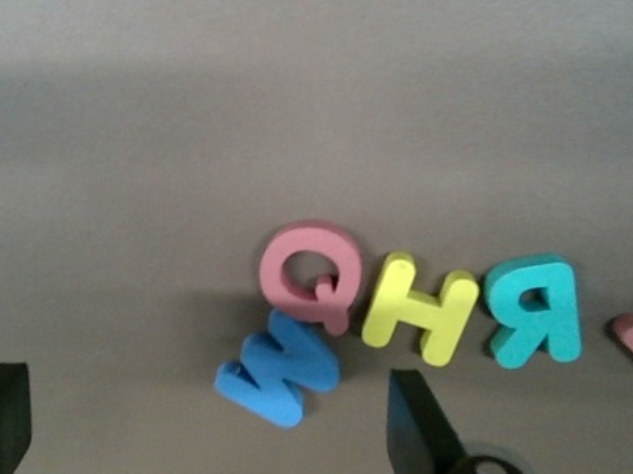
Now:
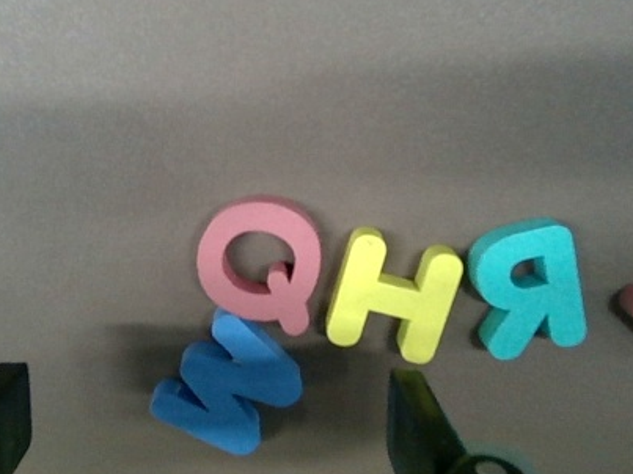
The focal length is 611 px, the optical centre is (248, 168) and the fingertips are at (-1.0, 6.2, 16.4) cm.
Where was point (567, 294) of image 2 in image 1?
[566, 319]
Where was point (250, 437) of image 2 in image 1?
[295, 413]
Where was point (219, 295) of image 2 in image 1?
[275, 299]
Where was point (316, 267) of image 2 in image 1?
[356, 281]
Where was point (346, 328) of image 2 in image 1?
[378, 333]
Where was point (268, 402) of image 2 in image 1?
[311, 387]
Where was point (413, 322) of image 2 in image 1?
[434, 332]
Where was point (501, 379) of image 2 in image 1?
[506, 384]
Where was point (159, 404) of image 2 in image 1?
[221, 381]
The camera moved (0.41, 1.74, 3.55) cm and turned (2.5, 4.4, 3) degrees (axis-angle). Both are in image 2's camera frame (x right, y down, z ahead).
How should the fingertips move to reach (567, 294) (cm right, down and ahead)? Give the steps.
Match in image 1: (566, 319)
Lens distortion: small
Without the rotation = (566, 319) rotated by (-2.5, -4.4, -3) degrees = (519, 326)
Parallax in x = 519 - 567 = -48 px
Pixels from centre = 519 - 248 = 271 px
Depth = (focal length * move right - pixels from centre * move ahead) / parallax = (611 * 0.41 - 271 * 3.55) / (-48) = (250.51 - 962.05) / (-48) = -711.54 / (-48) = 14.8 cm
Right of the camera = (x - centre x) * depth / focal length = (567 - 248) * 14.8 / 611 = 7.7 cm
Down from the camera = (y - centre y) * depth / focal length = (294 - 168) * 14.8 / 611 = 3.1 cm
Offset = (right, down, depth) - fingertips = (7.7, 3.1, 14.8) - (-1.0, 6.2, 16.4) = (8.7, -3.1, -1.6) cm
Between the fingers? no
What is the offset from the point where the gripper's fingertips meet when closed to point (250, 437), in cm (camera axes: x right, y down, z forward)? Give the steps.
Match in image 1: (295, 413)
Lens distortion: small, but the shift is too small to rely on once the turn is undone
Estimated depth ≈ 16.8 cm
Right of the camera = (x - centre x) * depth / focal length = (250 - 248) * 16.8 / 611 = 0.1 cm
Down from the camera = (y - centre y) * depth / focal length = (437 - 168) * 16.8 / 611 = 7.4 cm
Offset = (right, down, depth) - fingertips = (0.1, 7.4, 16.8) - (-1.0, 6.2, 16.4) = (1.1, 1.2, 0.4) cm
Between the fingers? maybe
